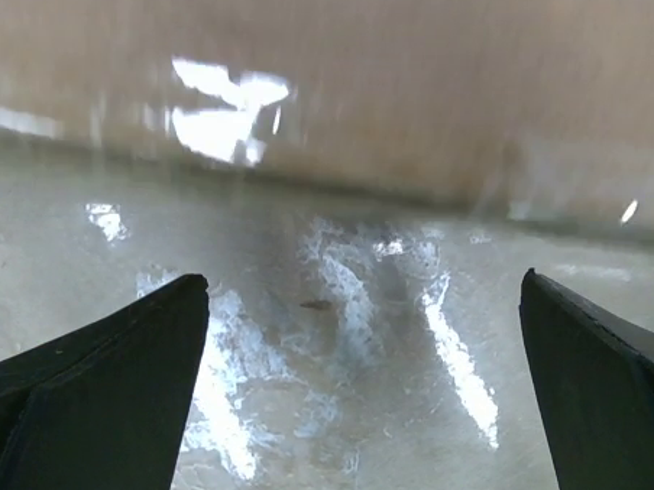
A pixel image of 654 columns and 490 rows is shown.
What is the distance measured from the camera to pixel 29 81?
0.767 feet

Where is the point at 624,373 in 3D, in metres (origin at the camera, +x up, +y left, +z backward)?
(-0.020, -0.047, -0.087)

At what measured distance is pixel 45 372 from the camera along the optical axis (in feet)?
0.287

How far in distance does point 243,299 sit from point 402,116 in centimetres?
10.0

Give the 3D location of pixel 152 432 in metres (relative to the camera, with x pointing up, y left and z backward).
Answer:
(-0.037, 0.034, -0.116)

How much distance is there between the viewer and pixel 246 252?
0.234 meters

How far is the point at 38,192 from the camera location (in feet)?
0.767

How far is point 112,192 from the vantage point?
0.234 m

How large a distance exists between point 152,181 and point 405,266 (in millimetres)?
109

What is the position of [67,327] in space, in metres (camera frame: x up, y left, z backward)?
(-0.033, 0.103, -0.234)

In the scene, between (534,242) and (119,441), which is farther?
(534,242)

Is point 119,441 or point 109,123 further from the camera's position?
point 109,123

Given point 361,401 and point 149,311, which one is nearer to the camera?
point 149,311

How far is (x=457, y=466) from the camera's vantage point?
0.235 metres

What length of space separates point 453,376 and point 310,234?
8.3cm

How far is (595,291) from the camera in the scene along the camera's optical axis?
23.5 centimetres

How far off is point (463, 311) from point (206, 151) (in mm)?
125

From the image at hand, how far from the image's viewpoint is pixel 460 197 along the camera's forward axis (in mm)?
235

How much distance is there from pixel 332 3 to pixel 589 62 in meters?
0.114

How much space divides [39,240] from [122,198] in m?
0.036

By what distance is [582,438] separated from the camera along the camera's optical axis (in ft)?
0.344
